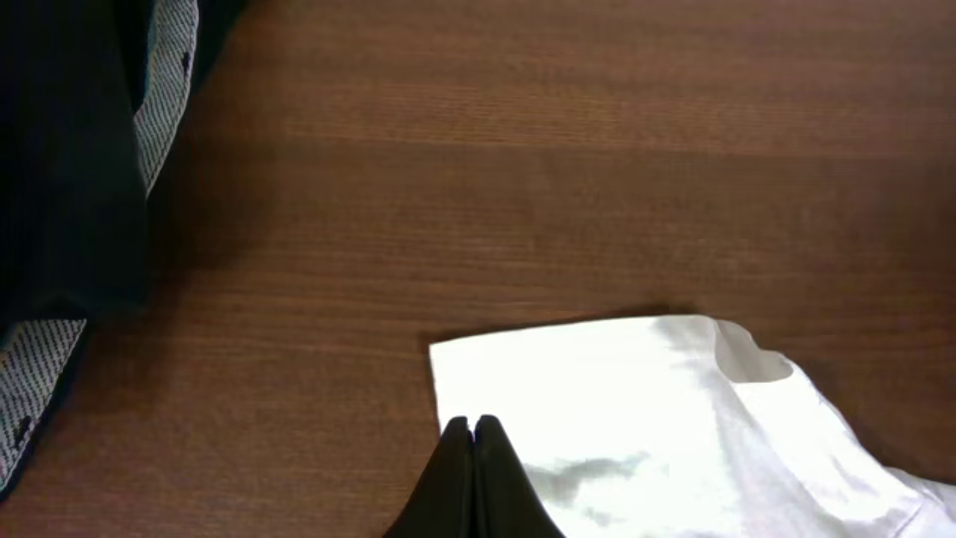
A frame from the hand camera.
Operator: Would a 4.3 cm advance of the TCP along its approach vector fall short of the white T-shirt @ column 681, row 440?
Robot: Yes
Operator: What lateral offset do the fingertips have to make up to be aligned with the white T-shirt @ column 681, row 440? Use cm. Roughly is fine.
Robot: right 8
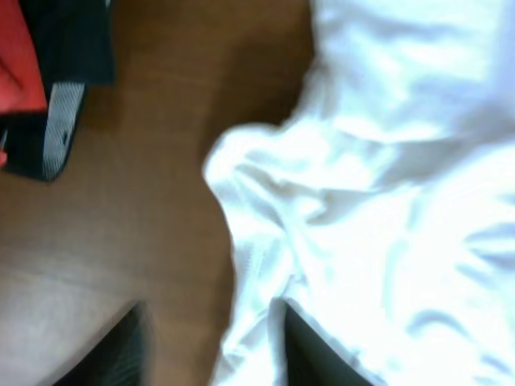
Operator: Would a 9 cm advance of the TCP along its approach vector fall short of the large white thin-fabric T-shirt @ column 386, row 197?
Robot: Yes
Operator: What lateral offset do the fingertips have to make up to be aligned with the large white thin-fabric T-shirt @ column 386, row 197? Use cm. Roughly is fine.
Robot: right 12
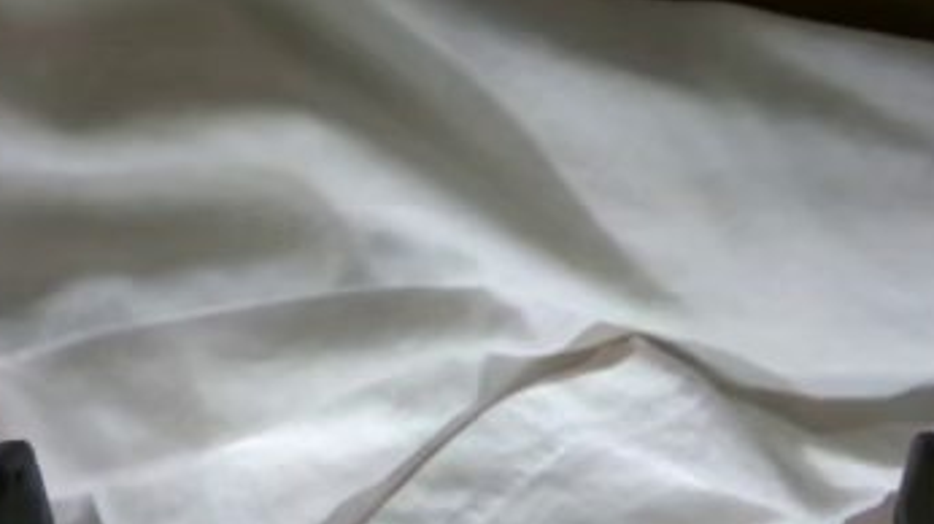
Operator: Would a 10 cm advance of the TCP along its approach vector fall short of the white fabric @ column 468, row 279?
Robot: No
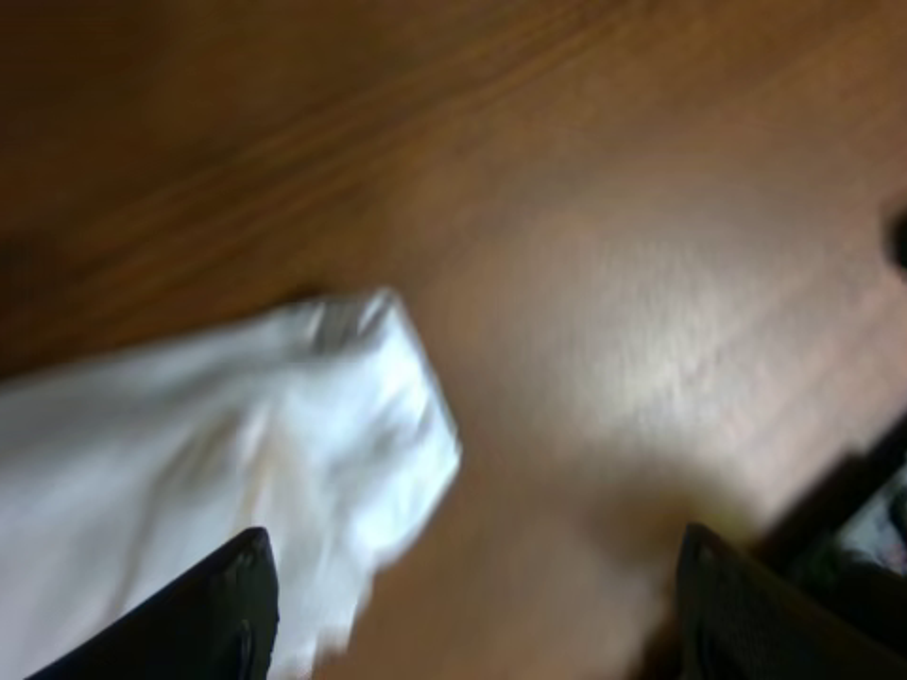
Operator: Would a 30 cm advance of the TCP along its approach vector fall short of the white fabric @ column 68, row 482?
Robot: No
